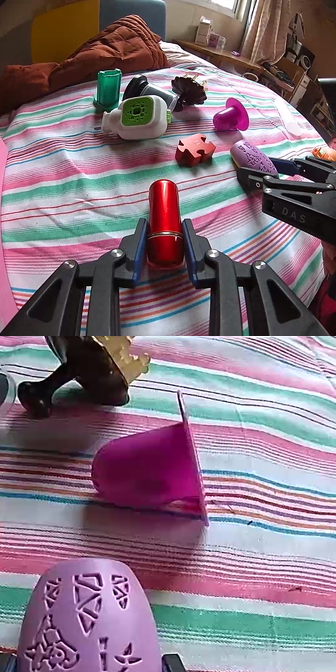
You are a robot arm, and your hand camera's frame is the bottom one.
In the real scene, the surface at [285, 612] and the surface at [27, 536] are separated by 11.1 cm, point to point.
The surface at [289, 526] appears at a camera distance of 18.9 cm.
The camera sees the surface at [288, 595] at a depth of 16.1 cm.
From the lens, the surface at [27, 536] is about 15.3 cm away.
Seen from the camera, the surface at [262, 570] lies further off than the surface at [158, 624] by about 3.0 cm.
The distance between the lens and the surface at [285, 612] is 15.5 cm.
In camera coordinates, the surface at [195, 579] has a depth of 15.7 cm.
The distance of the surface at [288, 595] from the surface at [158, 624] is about 6.0 cm.
